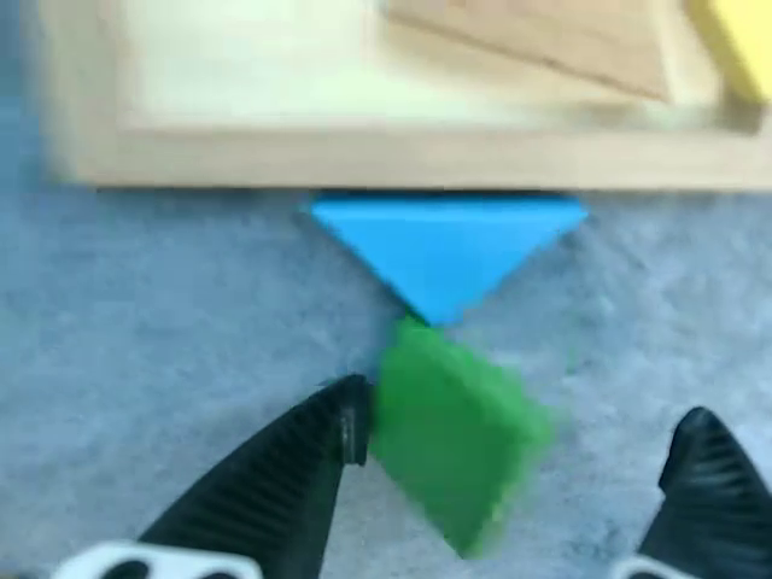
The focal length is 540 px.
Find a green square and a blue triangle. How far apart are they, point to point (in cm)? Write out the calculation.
Green square: at (458, 440), depth ~ 9.9 cm
Blue triangle: at (444, 253), depth ~ 9.7 cm
Offset across the image ~ 3.4 cm
Depth offset = 9.9 - 9.7 = 0.2 cm
Total distance = sqrt(offset across the image**2 + depth offset**2) = sqrt(3.4**2 + 0.2**2) = 3.4 cm
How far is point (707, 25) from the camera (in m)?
0.08
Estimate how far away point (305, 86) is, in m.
0.08
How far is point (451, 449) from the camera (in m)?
0.10
